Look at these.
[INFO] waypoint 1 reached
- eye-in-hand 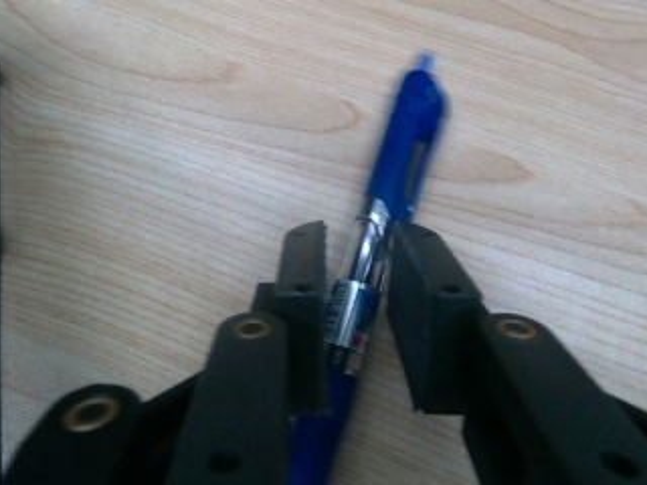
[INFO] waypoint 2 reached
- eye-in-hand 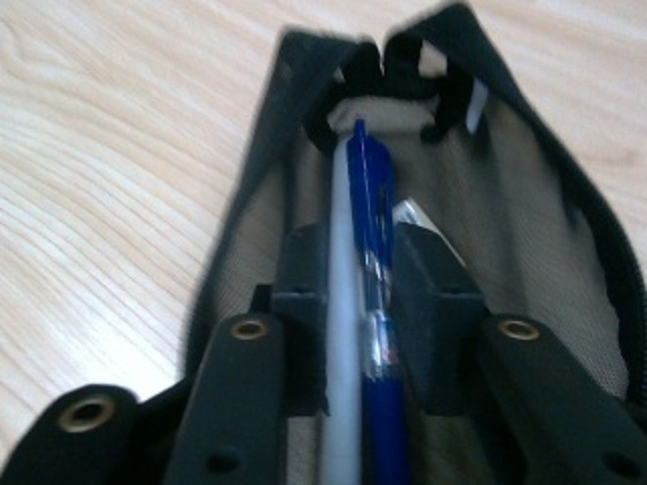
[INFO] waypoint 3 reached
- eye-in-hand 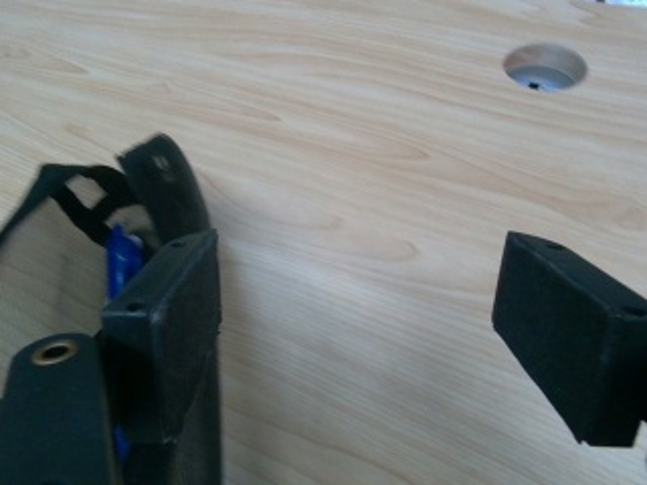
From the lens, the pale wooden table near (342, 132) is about 0.270 metres away.
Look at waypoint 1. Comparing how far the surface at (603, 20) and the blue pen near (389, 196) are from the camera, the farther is the surface at (603, 20).
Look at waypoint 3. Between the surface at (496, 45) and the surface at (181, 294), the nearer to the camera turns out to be the surface at (181, 294).
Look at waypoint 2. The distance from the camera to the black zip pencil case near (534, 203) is 0.172 metres.
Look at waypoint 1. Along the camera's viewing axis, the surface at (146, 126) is 0.130 metres out.
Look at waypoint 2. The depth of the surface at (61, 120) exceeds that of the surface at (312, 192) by 0.035 metres.
